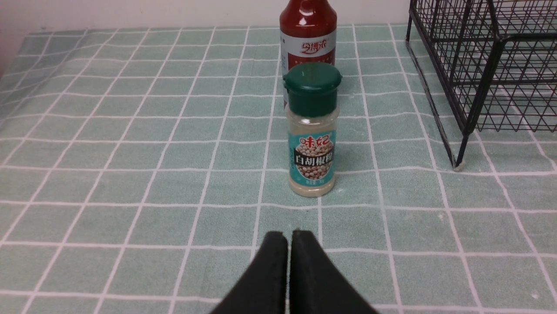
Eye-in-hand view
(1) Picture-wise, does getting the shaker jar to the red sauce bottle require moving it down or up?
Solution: Up.
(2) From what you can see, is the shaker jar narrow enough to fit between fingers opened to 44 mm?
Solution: Yep.
